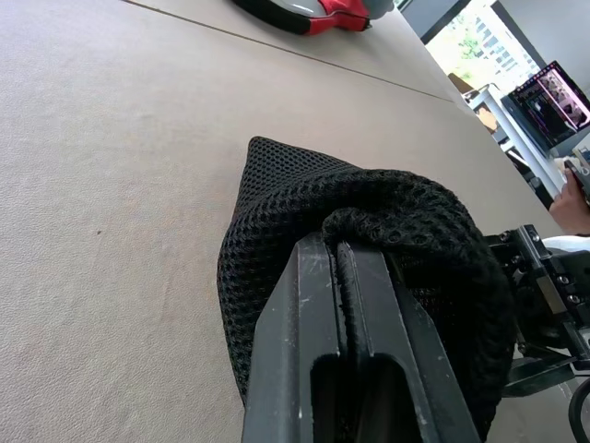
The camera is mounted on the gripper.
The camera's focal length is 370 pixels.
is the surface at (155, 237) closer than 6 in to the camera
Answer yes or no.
yes
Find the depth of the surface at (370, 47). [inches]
18.5 in
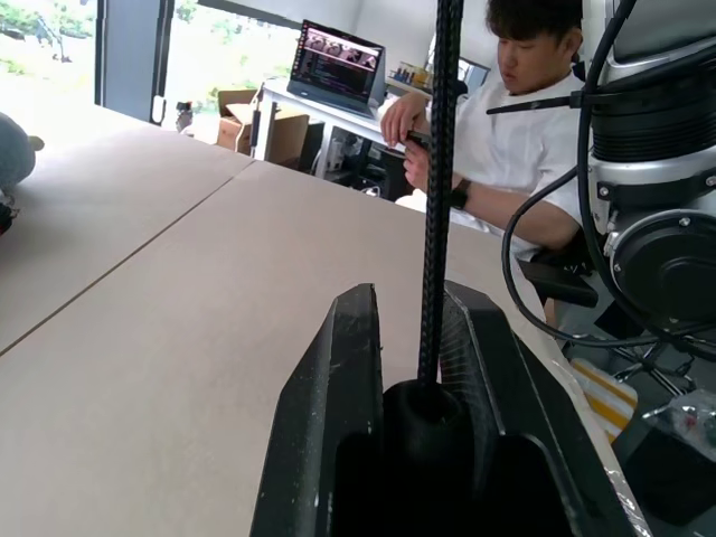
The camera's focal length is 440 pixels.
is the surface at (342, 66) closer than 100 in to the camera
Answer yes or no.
yes
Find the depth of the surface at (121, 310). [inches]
11.2 in
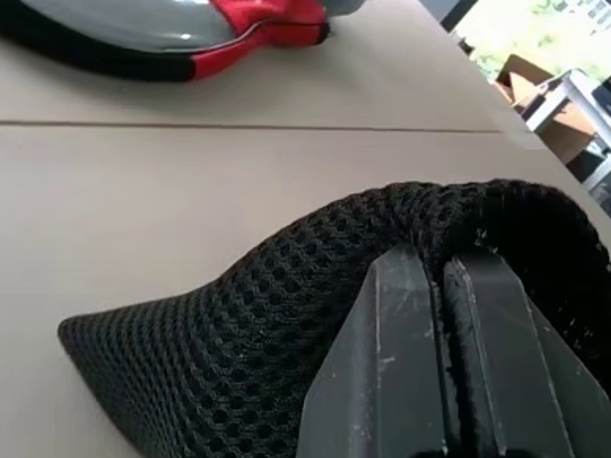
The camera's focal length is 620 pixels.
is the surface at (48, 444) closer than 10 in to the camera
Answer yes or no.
yes
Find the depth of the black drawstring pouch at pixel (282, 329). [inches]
4.4 in
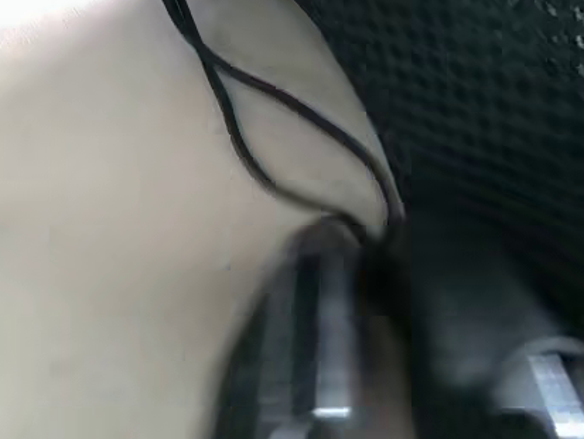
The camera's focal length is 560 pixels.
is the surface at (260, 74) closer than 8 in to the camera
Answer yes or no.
yes
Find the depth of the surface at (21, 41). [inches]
4.7 in
